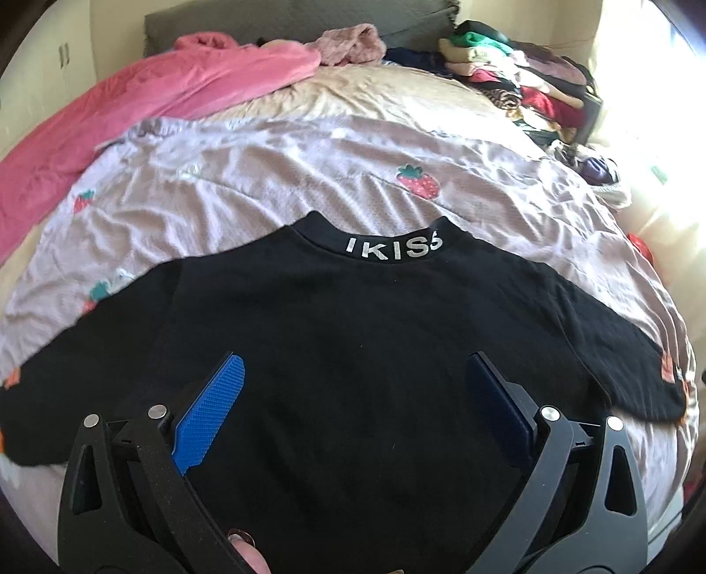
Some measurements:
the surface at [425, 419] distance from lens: 15.9 centimeters
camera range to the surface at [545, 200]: 35.8 centimeters
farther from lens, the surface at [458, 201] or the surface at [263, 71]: The surface at [263, 71]
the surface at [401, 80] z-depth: 88.2 centimeters
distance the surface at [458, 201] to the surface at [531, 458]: 30.8 centimeters
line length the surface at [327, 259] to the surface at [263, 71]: 75.4 centimeters
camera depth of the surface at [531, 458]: 5.2 centimeters
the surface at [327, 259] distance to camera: 22.4 centimeters
